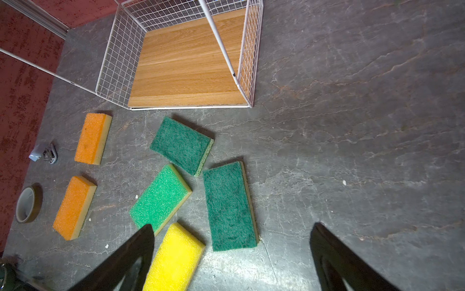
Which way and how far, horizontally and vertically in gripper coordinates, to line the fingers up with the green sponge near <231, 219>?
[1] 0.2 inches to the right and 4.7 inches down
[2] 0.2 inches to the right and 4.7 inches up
1
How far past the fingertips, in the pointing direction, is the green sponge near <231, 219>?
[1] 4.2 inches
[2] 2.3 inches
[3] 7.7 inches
1
